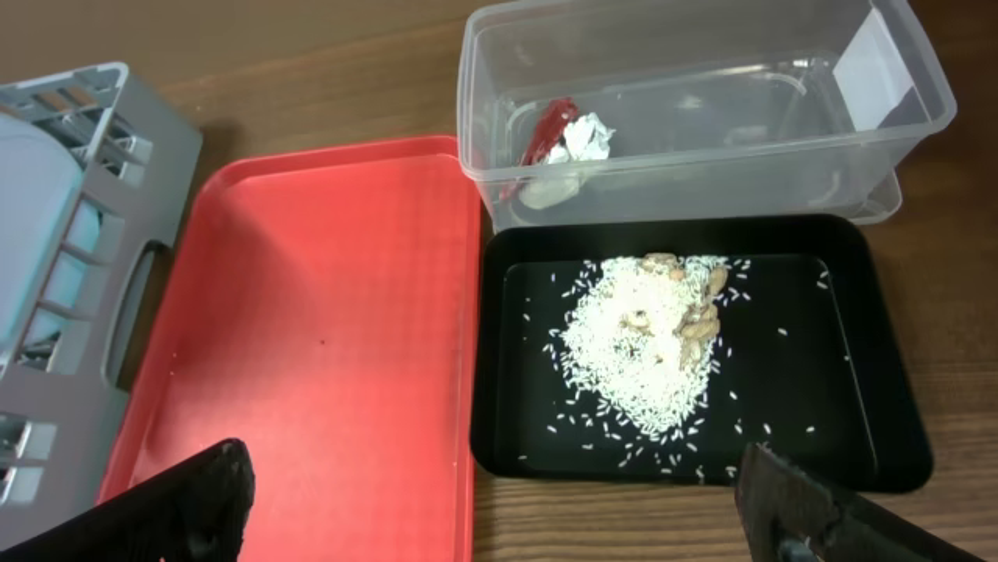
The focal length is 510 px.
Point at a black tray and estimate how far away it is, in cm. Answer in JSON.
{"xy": [816, 377], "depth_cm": 34.6}
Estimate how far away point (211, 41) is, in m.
0.662
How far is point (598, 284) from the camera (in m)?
0.406
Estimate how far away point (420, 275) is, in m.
0.441
